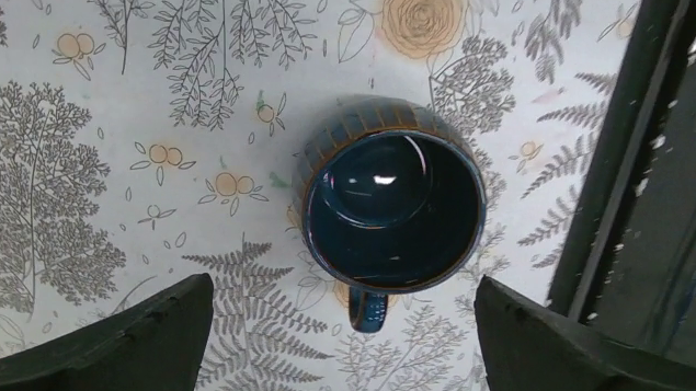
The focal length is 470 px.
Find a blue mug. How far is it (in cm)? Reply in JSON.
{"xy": [388, 181], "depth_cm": 24.1}
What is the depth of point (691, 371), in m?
0.08
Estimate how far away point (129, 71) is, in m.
0.22
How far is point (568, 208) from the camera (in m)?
0.27
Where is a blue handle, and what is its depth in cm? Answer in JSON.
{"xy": [366, 303], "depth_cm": 21.8}
